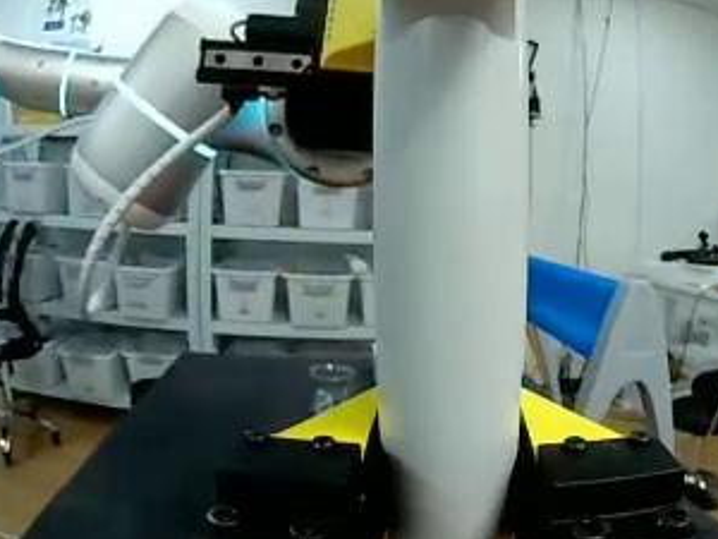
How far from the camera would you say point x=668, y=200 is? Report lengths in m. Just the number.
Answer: 2.77
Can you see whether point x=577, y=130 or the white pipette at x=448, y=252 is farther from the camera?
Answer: point x=577, y=130
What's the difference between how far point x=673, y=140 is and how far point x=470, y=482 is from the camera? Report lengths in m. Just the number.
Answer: 2.63
